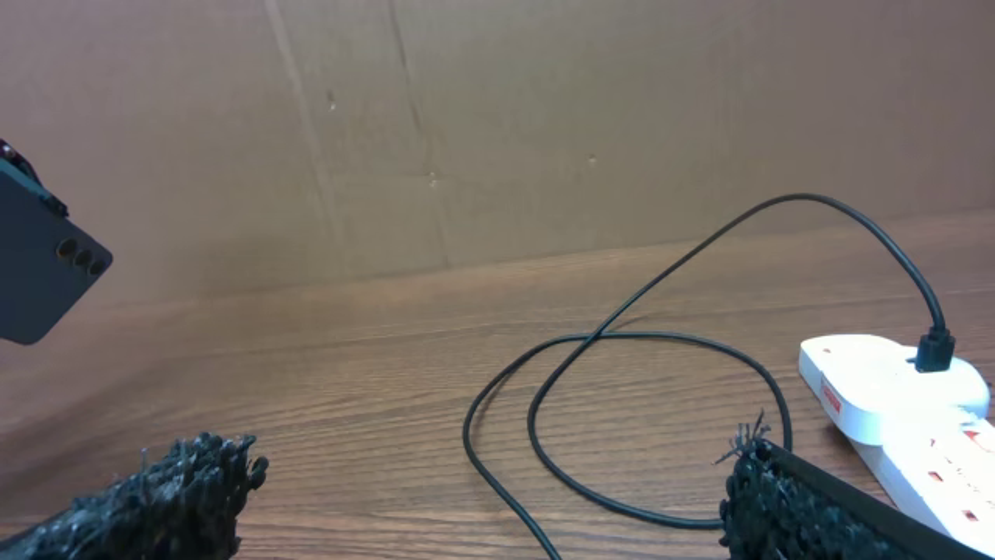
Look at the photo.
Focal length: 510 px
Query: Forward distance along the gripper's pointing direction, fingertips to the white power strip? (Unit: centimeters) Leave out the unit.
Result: 13.6
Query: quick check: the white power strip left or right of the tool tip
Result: right
